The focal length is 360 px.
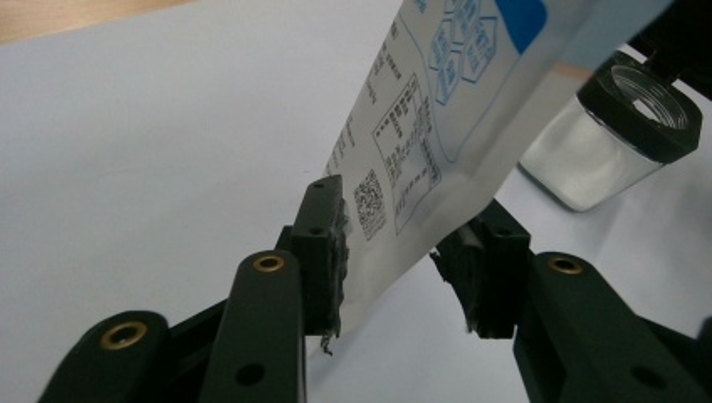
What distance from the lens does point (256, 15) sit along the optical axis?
282mm

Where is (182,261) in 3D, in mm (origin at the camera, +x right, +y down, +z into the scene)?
(-78, 27, 164)

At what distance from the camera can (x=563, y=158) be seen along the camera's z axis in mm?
251

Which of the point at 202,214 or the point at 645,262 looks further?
the point at 645,262

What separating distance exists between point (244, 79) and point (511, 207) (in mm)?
201

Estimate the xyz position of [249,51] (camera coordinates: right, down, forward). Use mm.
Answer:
(-74, -106, 257)

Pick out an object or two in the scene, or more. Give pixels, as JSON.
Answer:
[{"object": "pouch", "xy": [437, 143]}]

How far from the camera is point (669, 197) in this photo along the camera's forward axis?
325 mm

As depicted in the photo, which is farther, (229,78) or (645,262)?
(645,262)

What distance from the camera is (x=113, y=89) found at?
203 mm

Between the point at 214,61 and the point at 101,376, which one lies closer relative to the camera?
the point at 101,376

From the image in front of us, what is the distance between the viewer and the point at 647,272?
26.0 cm

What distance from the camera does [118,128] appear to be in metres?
0.190

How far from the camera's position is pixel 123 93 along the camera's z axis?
20.4cm

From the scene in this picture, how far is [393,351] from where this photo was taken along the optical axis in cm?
17.0

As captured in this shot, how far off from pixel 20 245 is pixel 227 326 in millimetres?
146

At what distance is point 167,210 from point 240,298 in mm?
132

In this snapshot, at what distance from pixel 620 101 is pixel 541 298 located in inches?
7.99
